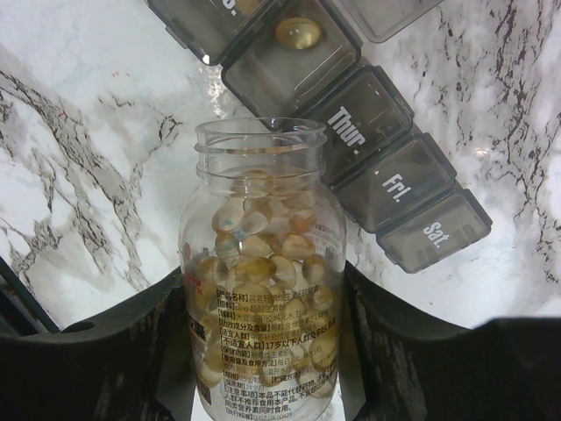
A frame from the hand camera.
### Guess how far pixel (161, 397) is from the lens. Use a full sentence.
The camera is separated from pixel (161, 397) by 3.1 inches.

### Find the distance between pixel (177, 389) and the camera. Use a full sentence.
Looking through the camera, pixel (177, 389) is about 3.5 inches away.

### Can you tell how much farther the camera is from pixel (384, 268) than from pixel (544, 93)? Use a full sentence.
How much farther pixel (384, 268) is than pixel (544, 93) from the camera: 2.1 inches.

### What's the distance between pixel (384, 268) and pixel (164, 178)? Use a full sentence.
Going straight from pixel (384, 268) to pixel (164, 178) covers 4.6 inches.

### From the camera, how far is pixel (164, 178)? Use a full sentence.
Pixel (164, 178) appears at a camera distance of 6.2 inches.

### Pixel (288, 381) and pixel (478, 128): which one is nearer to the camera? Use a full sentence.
Between pixel (478, 128) and pixel (288, 381), the nearer to the camera turns out to be pixel (288, 381).

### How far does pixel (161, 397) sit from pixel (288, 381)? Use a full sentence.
Pixel (288, 381) and pixel (161, 397) are 1.3 inches apart.

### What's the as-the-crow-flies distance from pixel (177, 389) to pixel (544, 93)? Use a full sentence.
Between pixel (177, 389) and pixel (544, 93), the distance is 6.2 inches.

